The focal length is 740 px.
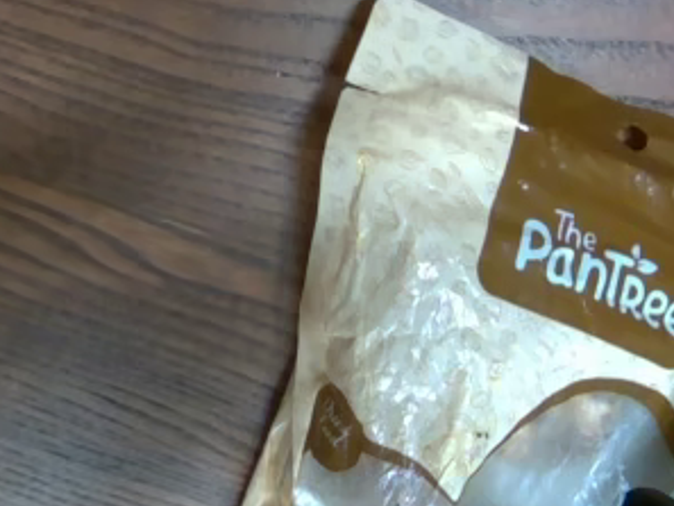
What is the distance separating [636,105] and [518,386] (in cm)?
8.6

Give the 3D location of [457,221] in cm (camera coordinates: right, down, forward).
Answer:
(2.8, -0.7, 18.4)

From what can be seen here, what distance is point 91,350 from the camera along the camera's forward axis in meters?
0.213

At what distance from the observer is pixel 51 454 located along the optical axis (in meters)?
0.218

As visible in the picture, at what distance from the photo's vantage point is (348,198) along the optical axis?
18.4 cm

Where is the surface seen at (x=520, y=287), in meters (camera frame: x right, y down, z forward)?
(0.043, 0.008, 0.187)

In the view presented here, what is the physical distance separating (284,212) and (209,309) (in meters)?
0.036

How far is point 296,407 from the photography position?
196 millimetres

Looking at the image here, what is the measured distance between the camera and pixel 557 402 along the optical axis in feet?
0.637

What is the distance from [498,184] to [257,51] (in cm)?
7.3

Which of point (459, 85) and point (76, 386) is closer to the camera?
point (459, 85)

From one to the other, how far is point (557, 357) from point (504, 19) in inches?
3.55

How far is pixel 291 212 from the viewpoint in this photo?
0.212 m

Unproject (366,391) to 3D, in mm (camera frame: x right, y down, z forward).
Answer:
(6, 34, 183)

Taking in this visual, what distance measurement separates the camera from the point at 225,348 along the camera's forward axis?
218 mm

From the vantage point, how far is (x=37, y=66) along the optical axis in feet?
0.641

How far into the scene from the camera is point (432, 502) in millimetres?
185

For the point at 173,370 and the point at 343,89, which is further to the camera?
the point at 173,370

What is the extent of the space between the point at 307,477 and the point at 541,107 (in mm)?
113

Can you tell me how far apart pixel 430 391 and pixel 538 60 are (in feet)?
0.313

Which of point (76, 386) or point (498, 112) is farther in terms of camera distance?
point (76, 386)
